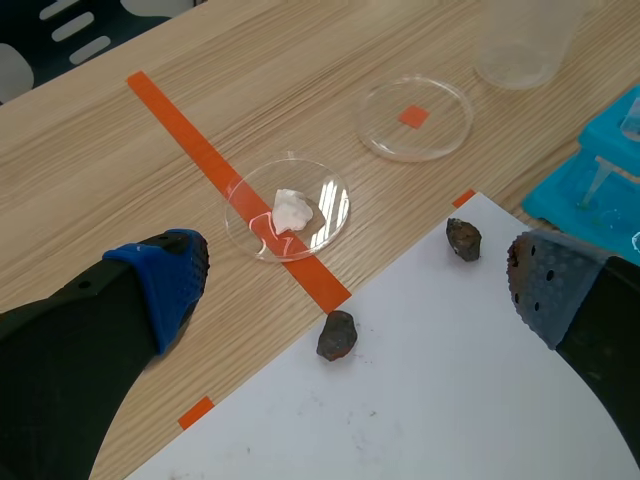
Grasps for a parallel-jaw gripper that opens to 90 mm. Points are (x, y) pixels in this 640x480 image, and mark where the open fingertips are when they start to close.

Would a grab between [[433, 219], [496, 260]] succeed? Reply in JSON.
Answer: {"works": true}

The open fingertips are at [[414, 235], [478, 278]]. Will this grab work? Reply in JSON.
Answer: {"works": false, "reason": "slips"}

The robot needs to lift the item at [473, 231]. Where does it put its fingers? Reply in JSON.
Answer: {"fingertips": [[434, 268], [484, 225]]}

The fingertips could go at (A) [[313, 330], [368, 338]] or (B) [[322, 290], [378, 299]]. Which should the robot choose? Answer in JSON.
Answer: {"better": "A", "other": "misses"}

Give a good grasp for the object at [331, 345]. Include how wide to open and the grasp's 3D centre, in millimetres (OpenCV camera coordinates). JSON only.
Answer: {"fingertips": [[306, 330], [374, 348]], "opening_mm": 41, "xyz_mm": [10, 52, 225]}

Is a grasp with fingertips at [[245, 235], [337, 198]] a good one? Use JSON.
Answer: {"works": true}

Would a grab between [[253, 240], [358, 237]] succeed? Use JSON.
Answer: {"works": false, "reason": "slips"}

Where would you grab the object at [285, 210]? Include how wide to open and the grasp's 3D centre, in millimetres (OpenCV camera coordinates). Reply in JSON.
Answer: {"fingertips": [[258, 224], [325, 205]], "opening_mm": 49, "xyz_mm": [-22, -23, 275]}

